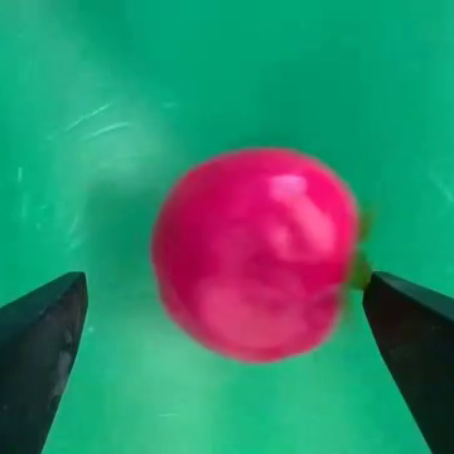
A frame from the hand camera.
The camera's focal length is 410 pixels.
[INFO] forward TCP travel left to the tomato at column 256, row 252 (mm): 9
[INFO] the tomato at column 256, row 252 in-plane gripper correction (mm; count right and up as positive): +5, +9
